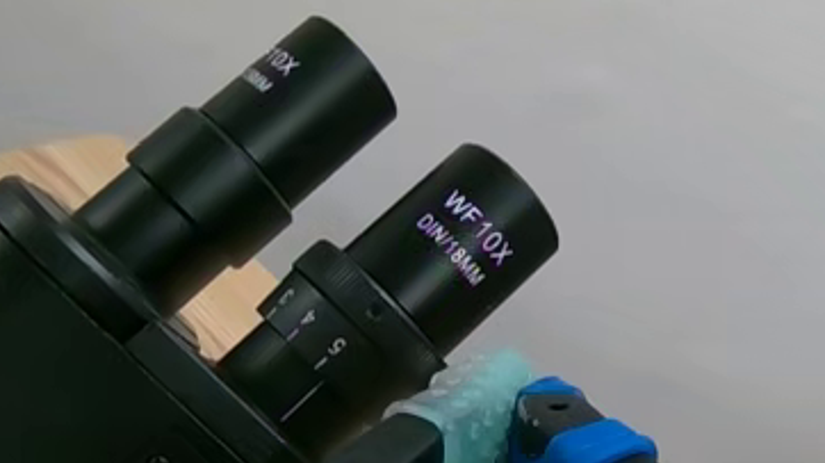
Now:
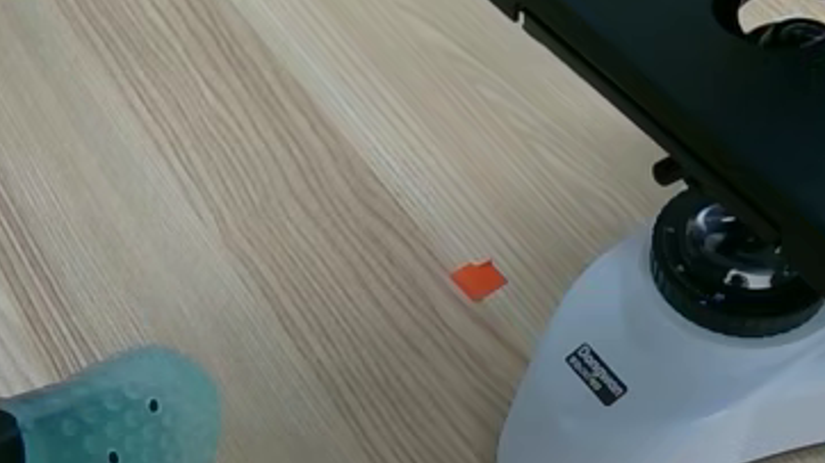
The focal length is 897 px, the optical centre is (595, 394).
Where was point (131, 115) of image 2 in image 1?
out of view
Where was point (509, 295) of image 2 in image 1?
out of view
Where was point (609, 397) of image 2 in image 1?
out of view
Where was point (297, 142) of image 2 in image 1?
out of view
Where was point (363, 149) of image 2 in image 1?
out of view
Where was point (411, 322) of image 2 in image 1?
out of view
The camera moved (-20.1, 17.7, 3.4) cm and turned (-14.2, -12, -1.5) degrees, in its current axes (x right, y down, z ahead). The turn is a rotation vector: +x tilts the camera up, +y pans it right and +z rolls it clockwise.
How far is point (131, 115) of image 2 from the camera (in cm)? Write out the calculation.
Match in image 1: out of view, so can't triangulate
Estimated depth ≈ 43.4 cm
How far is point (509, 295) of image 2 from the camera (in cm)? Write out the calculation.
Match in image 1: out of view, so can't triangulate
Estimated depth ≈ 38.6 cm
